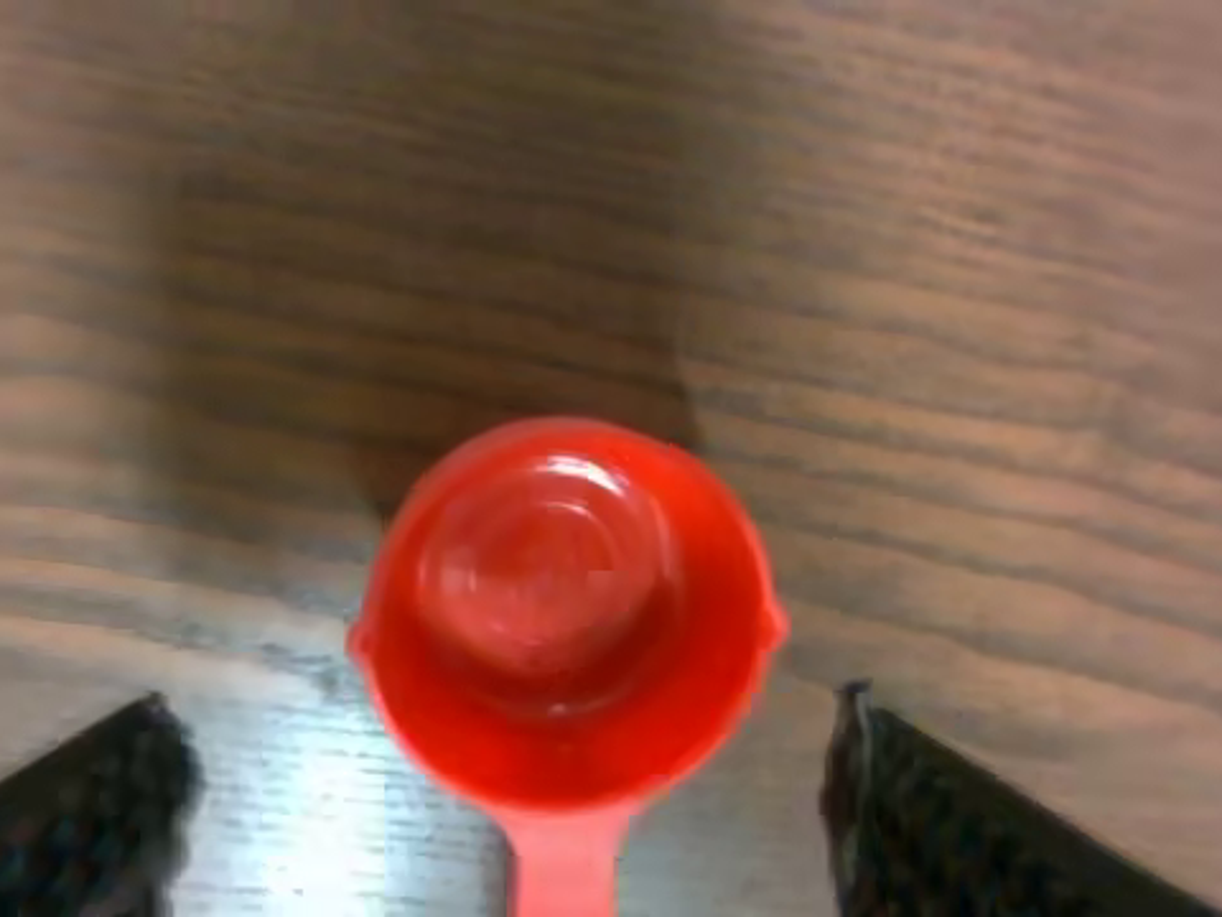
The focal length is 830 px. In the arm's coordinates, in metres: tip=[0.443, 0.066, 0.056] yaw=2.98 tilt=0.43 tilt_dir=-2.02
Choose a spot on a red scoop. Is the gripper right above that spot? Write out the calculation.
Red scoop: at (566, 638)
Where the gripper would land: (470, 635)
Offset right in the picture ~ 0.017 m
Offset up in the picture ~ -0.001 m
Picture right, in the arm's axes = (cos(yaw), sin(yaw)) = (cos(2.98), sin(2.98)) = (-0.987, 0.161)
Picture up, in the arm's axes = (-sin(yaw), cos(yaw)) = (-0.161, -0.987)
Move = offset right * picture right + offset up * picture up = 0.017 * (-0.987, 0.161) + (-0.001) * (-0.161, -0.987) = (-0.017, 0.004) m
New position = tip + move = (0.443, 0.066) + (-0.017, 0.004) = (0.426, 0.070) m
Distance to move = sqrt((-0.017)**2 + 0.004**2) = 0.017 m
Lined up (within 0.02 m)? 0.017 < 0.02, so yes
